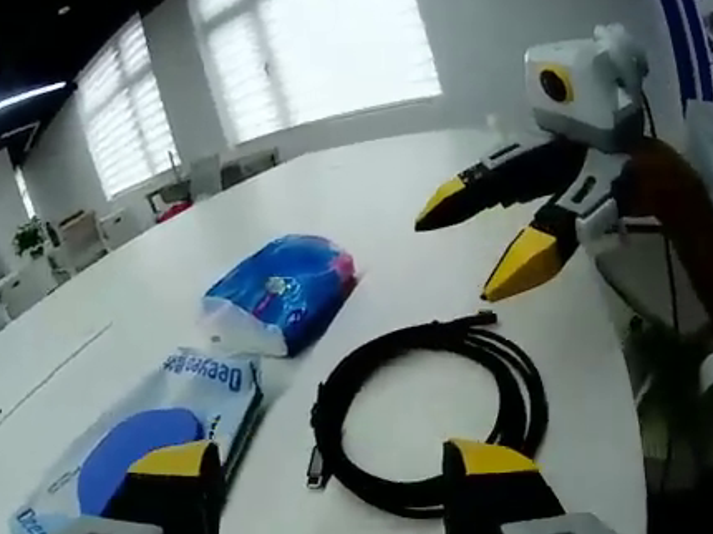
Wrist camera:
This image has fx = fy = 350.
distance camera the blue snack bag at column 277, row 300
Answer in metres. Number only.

0.286

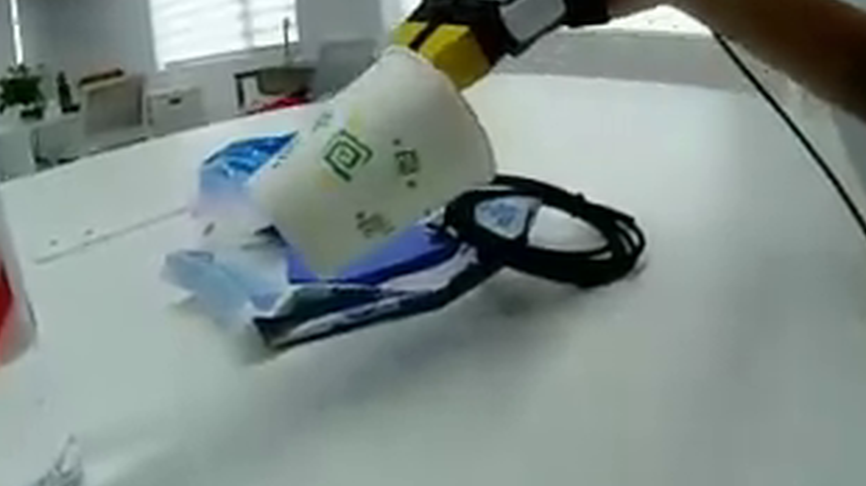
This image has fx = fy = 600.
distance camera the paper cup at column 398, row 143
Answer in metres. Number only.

0.213

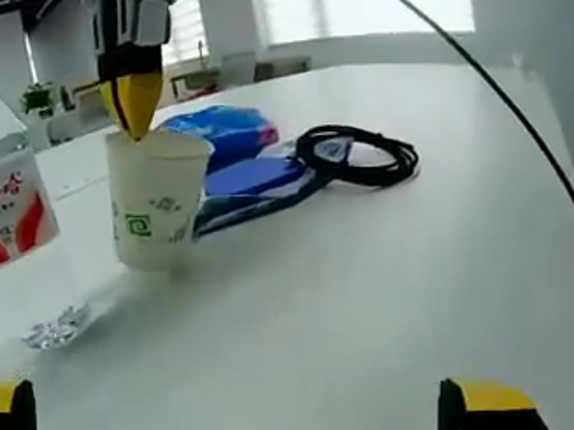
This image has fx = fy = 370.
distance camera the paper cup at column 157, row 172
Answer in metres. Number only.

0.209

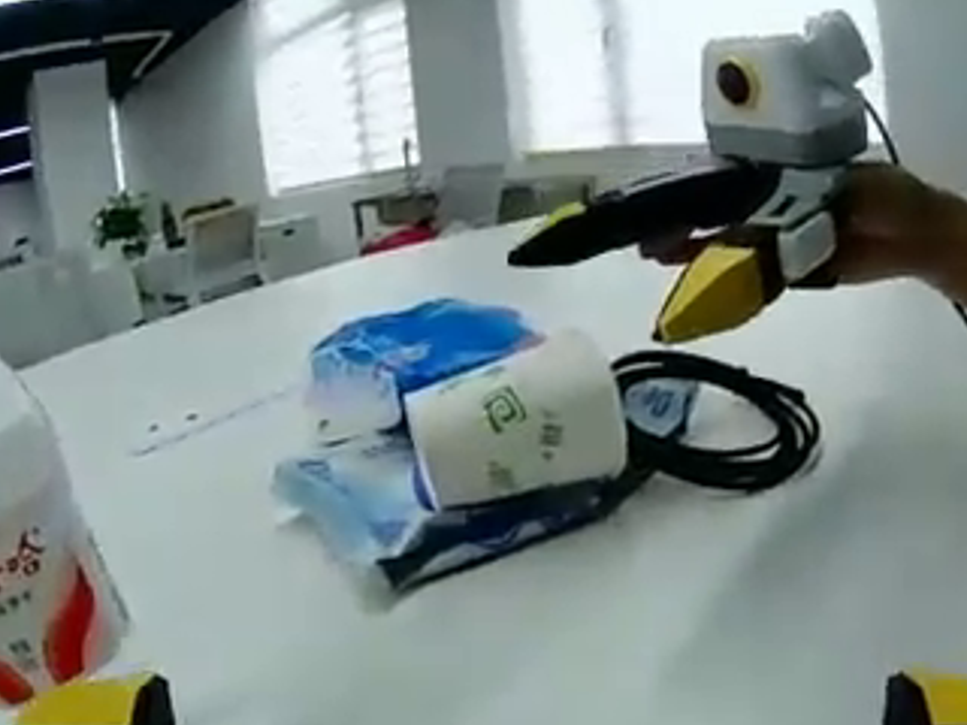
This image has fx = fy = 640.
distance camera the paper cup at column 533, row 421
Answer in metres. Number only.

0.261

